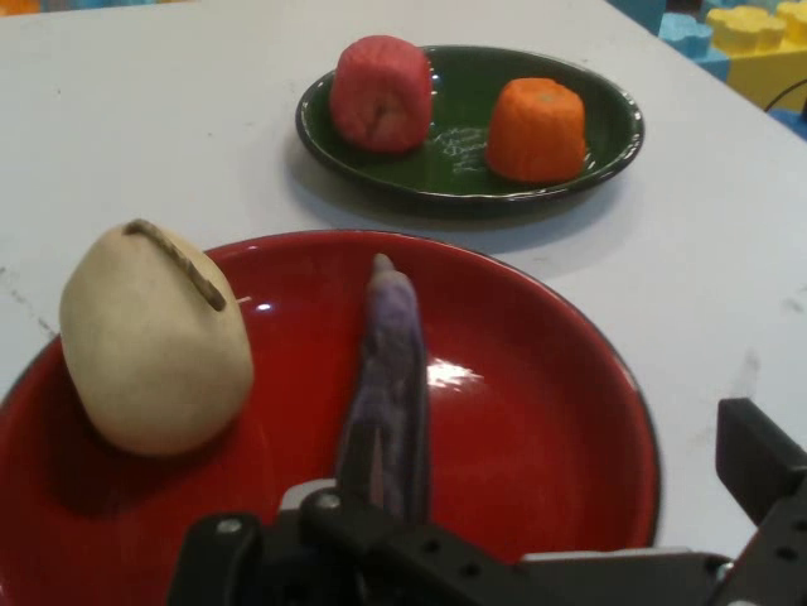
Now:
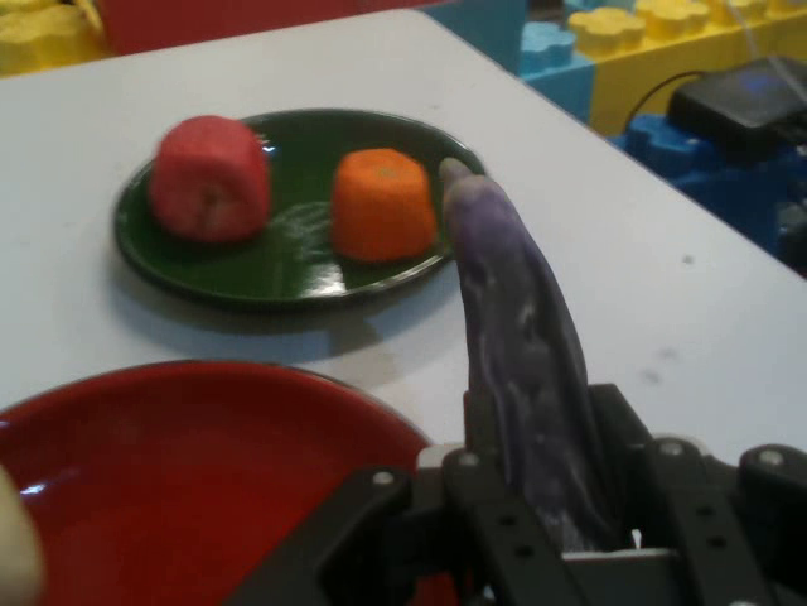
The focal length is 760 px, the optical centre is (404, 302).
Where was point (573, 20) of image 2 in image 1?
[712, 15]
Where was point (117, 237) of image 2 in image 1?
[302, 130]
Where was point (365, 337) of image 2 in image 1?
[517, 243]
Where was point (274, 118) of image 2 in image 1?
[440, 49]
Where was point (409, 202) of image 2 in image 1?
[566, 126]
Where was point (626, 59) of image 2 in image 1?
[762, 58]
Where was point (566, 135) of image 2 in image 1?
[716, 95]
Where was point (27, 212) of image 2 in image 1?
[213, 112]
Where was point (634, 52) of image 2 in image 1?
[769, 53]
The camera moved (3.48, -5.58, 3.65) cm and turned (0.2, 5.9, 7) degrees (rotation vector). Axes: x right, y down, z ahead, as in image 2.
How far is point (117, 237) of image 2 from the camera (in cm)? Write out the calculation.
Same point in image 1: (302, 130)
Lens distortion: small
Corrected for the turn = (302, 130) rotated by (-0.2, -5.9, -7) degrees = (201, 148)
Parallax in y = 148 - 237 = -89 px
Pixels from centre = 148 - 302 = -154 px
Depth = (focal length × move down - pixels from centre × move ahead) / parallax = (760 × (-5.58) - (-154) × 3.65) / (-89) = (-4240.8 - (-562.1)) / (-89) = -3678.7 / (-89) = 41.3 cm
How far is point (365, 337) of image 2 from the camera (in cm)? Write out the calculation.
Same point in image 1: (517, 243)
Lens distortion: small
Corrected for the turn = (517, 243) rotated by (-0.2, -5.9, -7) degrees = (430, 238)
Parallax in y = 238 - 337 = -99 px
Pixels from centre = 238 - 302 = -64 px
Depth = (focal length × move down - pixels from centre × move ahead) / parallax = (760 × (-5.58) - (-64) × 3.65) / (-99) = (-4240.8 - (-233.6)) / (-99) = -4007.2 / (-99) = 40.5 cm
